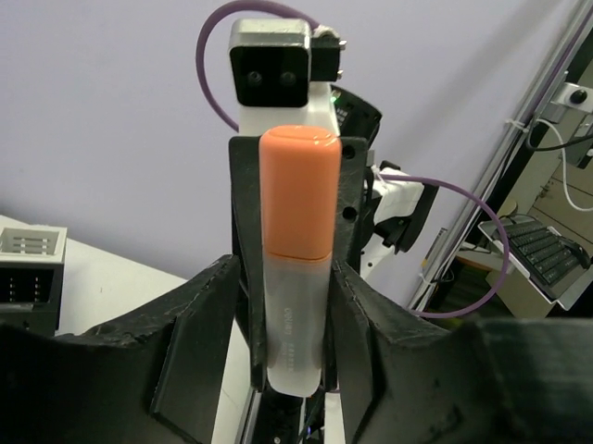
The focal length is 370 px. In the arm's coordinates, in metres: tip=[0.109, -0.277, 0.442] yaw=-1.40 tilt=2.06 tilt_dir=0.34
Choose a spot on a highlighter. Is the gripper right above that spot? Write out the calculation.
Highlighter: at (299, 156)
Where the gripper would land: (269, 299)
Gap right in the image ≈ -0.008 m (as if seen from straight overhead; perspective puts the point's pixel right of the landing spot)
Gap up in the image ≈ -0.025 m (as if seen from straight overhead; perspective puts the point's pixel above the landing spot)
Image right, in the arm's axes = (cos(yaw), sin(yaw)) = (cos(-1.40), sin(-1.40)) = (0.170, -0.985)
Image up, in the arm's axes = (-sin(yaw), cos(yaw)) = (0.985, 0.170)
Move = gap right · image right + gap up · image up = -0.008 · (0.170, -0.985) + (-0.025) · (0.985, 0.170) = (-0.026, 0.004) m
Goal = tip + move = (0.109, -0.277) + (-0.026, 0.004) = (0.083, -0.273) m
Length of the move = √((-0.026)² + 0.004²) = 0.026 m
Lined up (within 0.02 m)? 0.026 ≥ 0.02, so no
